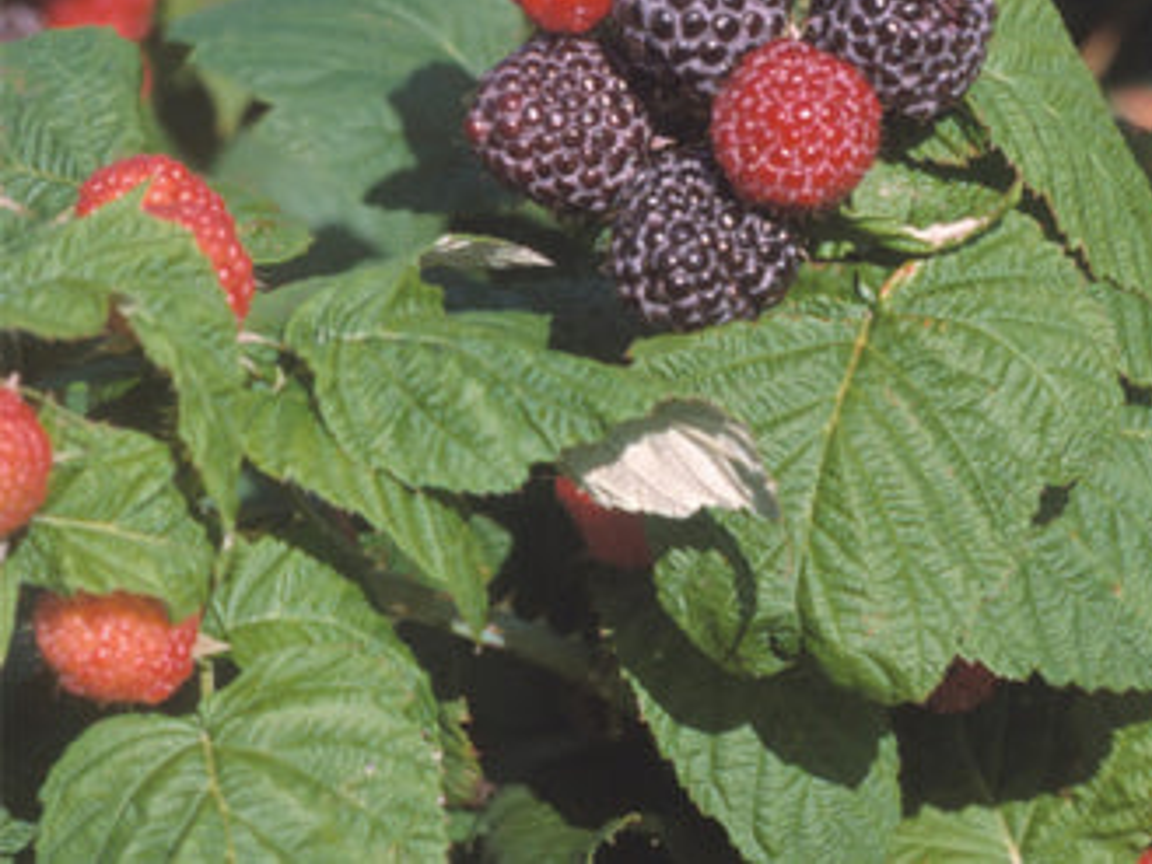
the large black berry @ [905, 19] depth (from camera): 0.236 m
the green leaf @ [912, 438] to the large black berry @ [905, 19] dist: 0.033 m
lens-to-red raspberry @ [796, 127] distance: 0.232 m
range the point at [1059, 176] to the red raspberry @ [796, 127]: 0.025 m
